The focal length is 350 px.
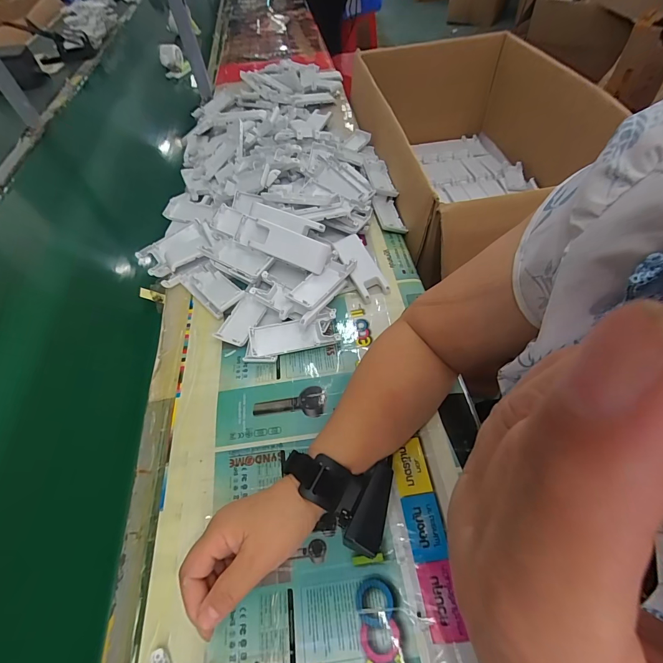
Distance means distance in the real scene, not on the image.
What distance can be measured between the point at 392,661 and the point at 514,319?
0.892 feet

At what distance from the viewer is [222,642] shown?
0.909 ft

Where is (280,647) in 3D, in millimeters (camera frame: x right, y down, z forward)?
(-40, 247, 273)

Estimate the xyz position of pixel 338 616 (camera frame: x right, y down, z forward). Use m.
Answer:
(0.005, 0.229, 0.281)

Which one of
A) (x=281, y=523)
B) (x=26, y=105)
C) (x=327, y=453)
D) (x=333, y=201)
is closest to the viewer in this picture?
(x=281, y=523)

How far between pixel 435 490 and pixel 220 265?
374mm

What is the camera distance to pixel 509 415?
8.6 cm

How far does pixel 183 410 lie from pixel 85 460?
45.1 cm

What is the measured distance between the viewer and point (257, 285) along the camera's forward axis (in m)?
0.46

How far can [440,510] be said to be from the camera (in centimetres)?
31.3

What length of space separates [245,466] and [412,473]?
166 millimetres

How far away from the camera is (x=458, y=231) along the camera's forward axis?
437 millimetres

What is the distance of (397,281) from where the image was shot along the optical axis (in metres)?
0.47

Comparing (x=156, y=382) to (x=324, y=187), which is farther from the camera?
(x=324, y=187)

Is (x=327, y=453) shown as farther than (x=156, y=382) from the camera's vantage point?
No

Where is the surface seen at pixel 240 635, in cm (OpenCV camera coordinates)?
(-7.3, 24.3, 28.0)

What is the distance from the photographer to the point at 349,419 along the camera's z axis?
306mm

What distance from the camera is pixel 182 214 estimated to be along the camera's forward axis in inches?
22.12

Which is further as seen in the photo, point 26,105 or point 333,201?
point 26,105

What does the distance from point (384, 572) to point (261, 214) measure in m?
0.41

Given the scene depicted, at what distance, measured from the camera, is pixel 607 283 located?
0.560ft

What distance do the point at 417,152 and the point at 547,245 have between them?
0.79m

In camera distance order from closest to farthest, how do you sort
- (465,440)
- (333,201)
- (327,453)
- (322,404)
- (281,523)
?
1. (281,523)
2. (327,453)
3. (465,440)
4. (322,404)
5. (333,201)
